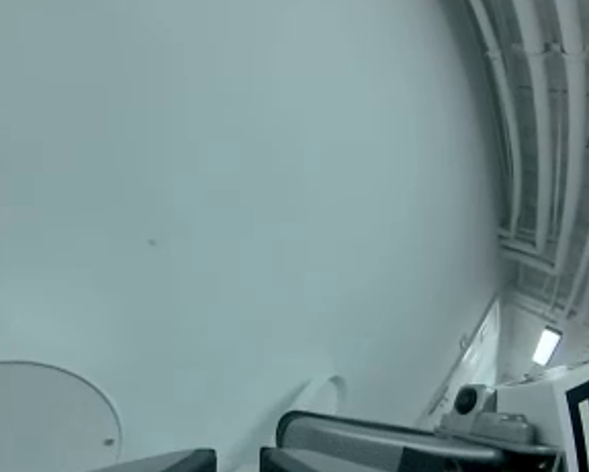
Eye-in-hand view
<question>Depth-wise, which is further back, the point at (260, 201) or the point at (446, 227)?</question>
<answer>point at (446, 227)</answer>
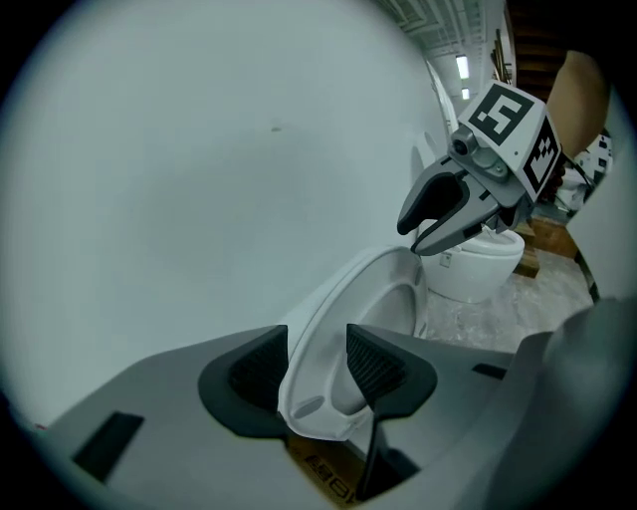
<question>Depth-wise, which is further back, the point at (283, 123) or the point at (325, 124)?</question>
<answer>point at (325, 124)</answer>
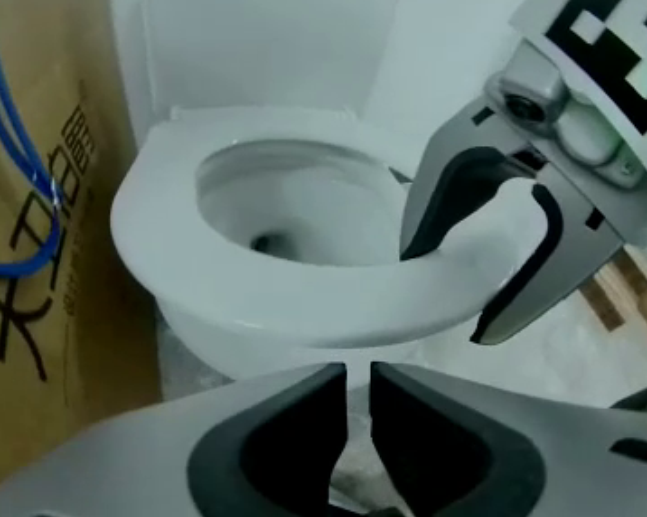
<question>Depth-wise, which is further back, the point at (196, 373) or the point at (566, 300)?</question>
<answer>point at (566, 300)</answer>
